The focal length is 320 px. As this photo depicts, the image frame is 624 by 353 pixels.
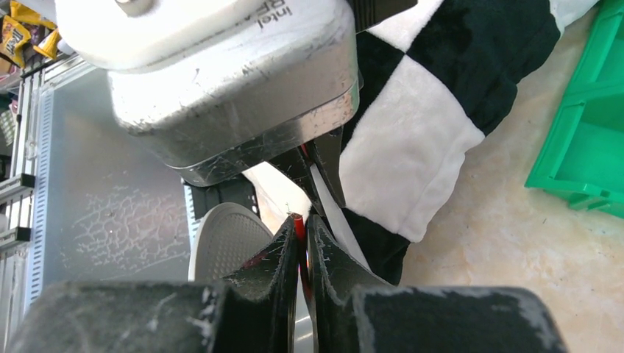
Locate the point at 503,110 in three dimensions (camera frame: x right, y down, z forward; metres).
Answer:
(0.207, -0.073, 0.340)

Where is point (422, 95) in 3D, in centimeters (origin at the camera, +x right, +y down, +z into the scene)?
(10.2, -7.7, 29.6)

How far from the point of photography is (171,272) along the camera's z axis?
51.7 cm

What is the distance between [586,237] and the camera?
0.359 m

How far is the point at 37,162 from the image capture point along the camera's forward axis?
70.9 centimetres

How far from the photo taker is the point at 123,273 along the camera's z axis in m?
0.548

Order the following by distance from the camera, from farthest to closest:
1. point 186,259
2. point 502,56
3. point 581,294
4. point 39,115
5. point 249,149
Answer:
point 39,115 > point 186,259 > point 581,294 > point 502,56 > point 249,149

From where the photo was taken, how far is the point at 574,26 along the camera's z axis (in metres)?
0.418

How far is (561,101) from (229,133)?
455 mm

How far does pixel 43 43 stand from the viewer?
2.542 ft

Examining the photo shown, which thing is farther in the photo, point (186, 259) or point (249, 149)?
point (186, 259)

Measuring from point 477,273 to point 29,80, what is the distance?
3.585 ft

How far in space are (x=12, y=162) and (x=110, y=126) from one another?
0.297 meters

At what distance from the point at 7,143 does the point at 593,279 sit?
119.2 centimetres

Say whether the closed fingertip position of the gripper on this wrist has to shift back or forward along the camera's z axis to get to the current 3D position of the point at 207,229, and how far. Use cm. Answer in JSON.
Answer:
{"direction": "forward", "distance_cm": 2.9}

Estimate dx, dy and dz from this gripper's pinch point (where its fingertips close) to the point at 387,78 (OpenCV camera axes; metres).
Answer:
(0.074, -0.114, 0.146)

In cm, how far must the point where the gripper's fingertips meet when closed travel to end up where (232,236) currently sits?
7.1

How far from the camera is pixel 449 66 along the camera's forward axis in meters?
0.296

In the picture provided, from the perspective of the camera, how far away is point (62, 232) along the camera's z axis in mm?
623

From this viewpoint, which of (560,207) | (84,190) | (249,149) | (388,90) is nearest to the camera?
(249,149)

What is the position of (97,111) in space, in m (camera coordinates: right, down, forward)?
(-0.471, -0.147, 0.690)

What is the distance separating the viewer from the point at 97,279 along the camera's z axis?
563mm

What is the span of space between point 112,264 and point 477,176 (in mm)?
609

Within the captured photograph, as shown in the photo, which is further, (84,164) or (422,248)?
(84,164)

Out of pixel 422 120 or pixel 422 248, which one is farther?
pixel 422 248

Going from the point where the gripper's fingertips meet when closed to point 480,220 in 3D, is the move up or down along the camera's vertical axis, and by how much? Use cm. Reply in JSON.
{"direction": "down", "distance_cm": 3.3}

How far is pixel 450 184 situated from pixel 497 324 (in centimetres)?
34.0
